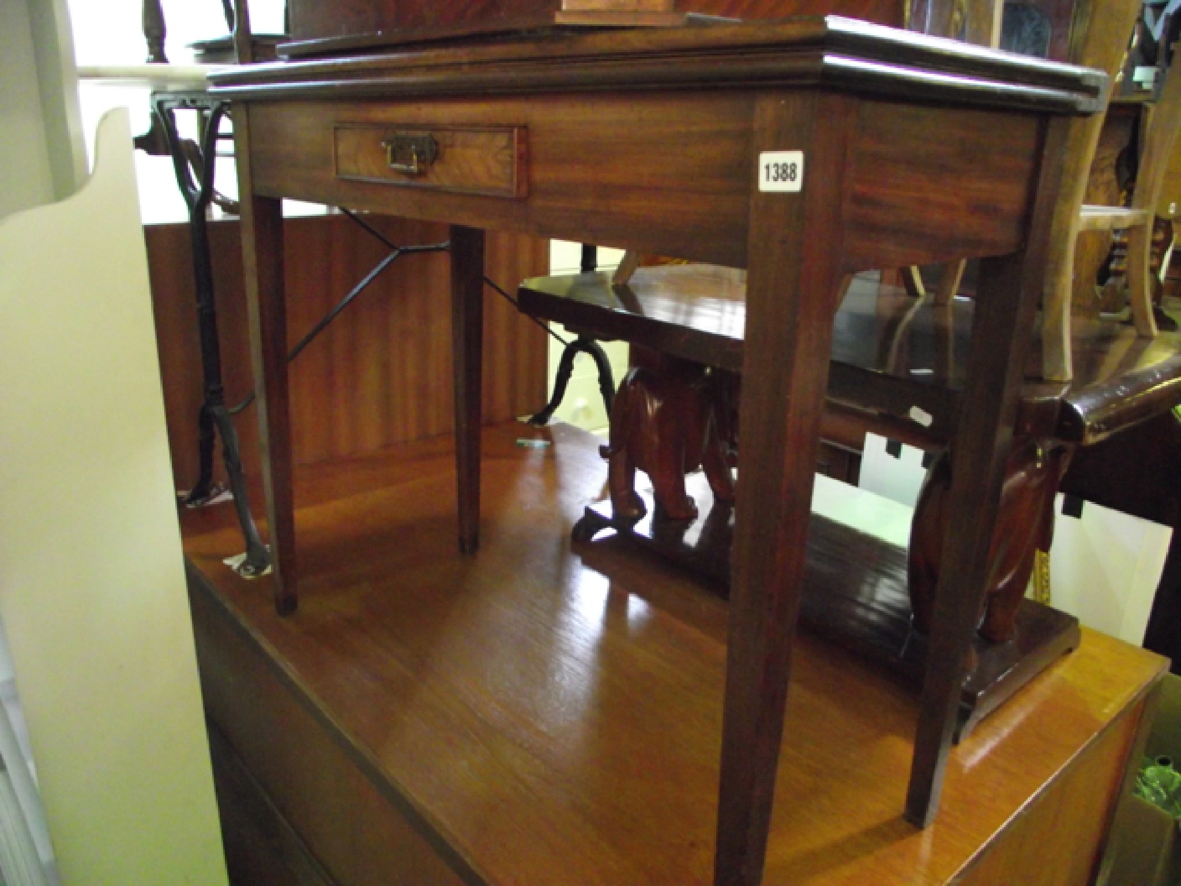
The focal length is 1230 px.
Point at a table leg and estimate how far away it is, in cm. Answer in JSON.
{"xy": [981, 476], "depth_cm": 129.6}
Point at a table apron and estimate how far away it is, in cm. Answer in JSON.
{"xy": [673, 173], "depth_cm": 106.7}
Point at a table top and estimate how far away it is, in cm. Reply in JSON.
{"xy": [692, 65], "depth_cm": 102.3}
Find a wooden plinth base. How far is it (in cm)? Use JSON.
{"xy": [855, 598], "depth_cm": 171.9}
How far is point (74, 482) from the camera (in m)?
1.520
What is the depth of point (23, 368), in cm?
145.4
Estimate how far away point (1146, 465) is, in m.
2.273
